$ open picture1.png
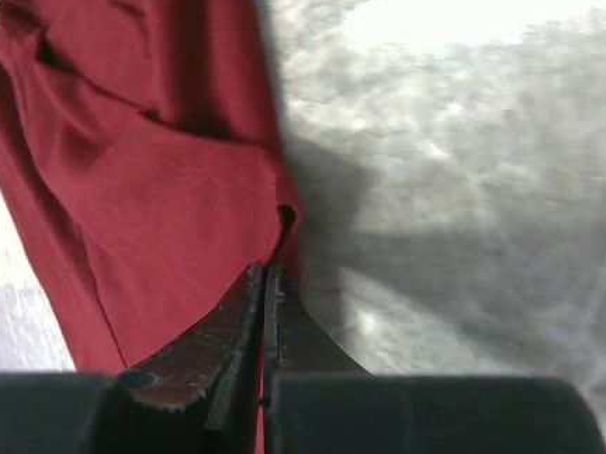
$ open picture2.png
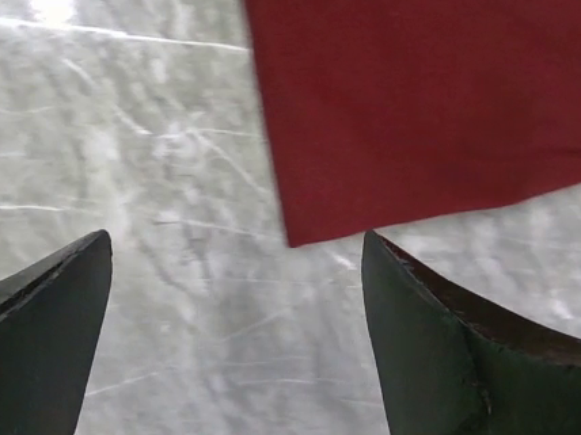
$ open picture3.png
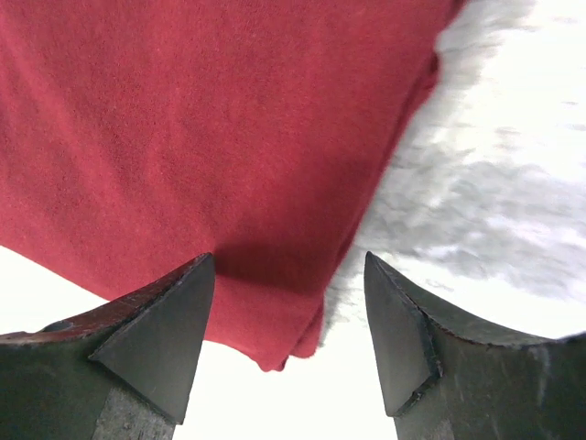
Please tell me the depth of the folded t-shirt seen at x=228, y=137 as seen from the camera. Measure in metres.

approx. 0.145 meters

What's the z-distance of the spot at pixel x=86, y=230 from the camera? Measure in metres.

approx. 0.185 meters

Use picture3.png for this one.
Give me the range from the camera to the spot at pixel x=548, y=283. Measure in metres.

approx. 0.143 meters

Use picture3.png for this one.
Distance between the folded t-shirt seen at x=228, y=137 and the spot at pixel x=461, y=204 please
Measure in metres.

approx. 0.096 meters

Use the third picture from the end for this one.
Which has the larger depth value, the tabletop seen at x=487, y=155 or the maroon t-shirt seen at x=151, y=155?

the maroon t-shirt

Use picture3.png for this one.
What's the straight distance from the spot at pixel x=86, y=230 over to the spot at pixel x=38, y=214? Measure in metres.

approx. 0.028 meters

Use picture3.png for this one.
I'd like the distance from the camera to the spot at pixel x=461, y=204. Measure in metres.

approx. 0.141 meters

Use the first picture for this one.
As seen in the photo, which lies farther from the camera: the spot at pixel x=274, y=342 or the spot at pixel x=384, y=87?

the spot at pixel x=384, y=87

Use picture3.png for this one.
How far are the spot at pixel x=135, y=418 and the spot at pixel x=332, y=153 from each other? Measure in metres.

approx. 0.102 meters

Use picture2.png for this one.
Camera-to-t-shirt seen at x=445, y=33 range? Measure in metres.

approx. 0.212 meters

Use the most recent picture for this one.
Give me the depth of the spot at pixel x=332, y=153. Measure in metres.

approx. 0.136 meters

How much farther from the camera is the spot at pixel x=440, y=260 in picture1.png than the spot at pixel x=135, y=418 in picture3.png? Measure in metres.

0.045 meters

